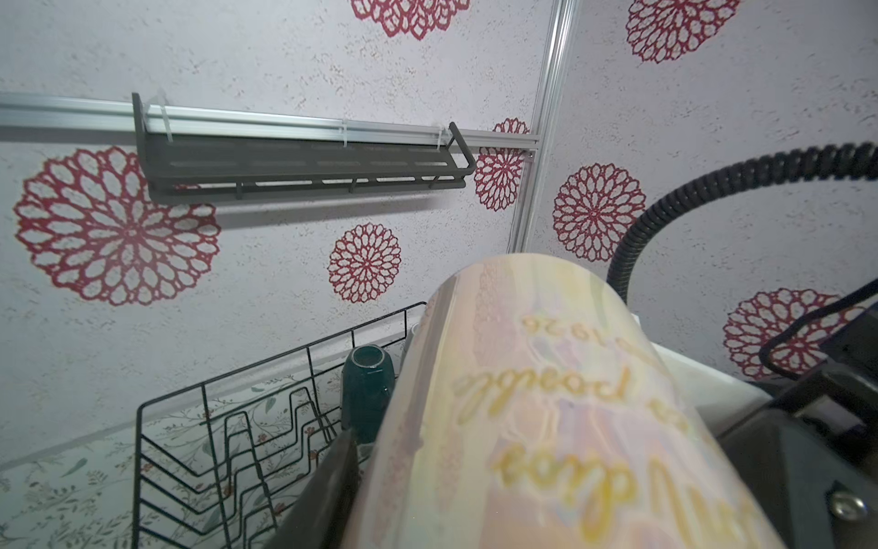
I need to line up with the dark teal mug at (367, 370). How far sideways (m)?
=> Roughly 0.066 m left.
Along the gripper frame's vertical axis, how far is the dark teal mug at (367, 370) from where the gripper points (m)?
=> Move 0.202 m down.
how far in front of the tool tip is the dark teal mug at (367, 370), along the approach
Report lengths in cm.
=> Around 24.2 cm to go.
